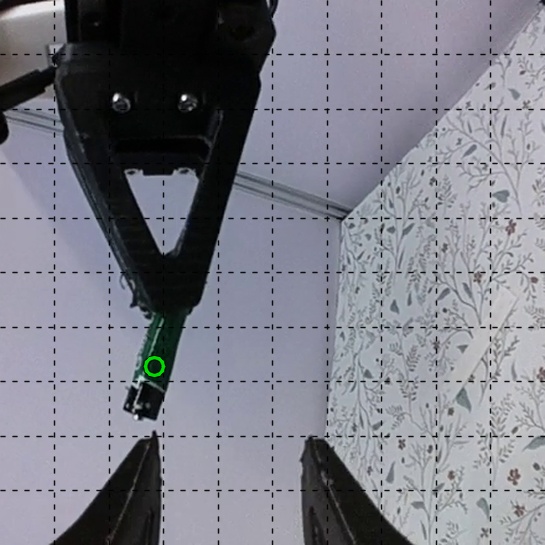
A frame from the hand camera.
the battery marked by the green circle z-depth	0.112 metres
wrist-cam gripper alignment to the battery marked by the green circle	0.022 metres left, 0.008 metres up
